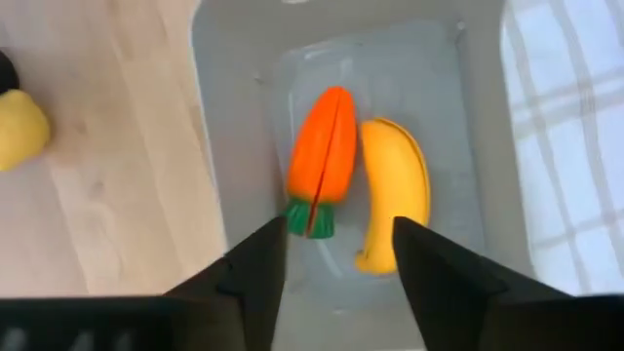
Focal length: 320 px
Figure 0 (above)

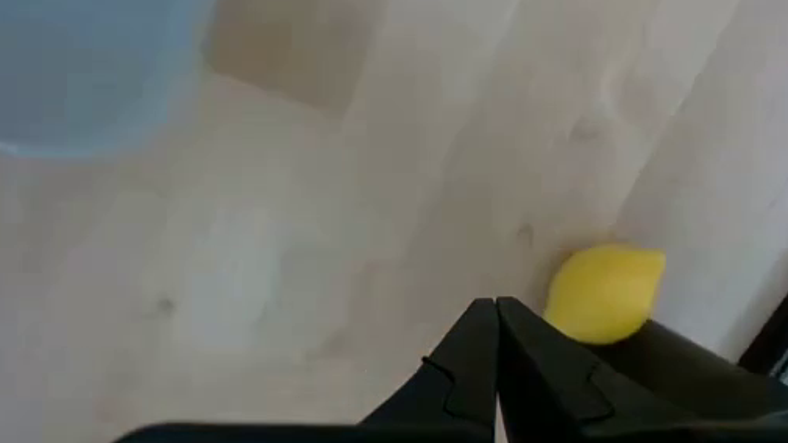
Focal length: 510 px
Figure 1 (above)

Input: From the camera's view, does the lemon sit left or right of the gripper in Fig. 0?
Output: left
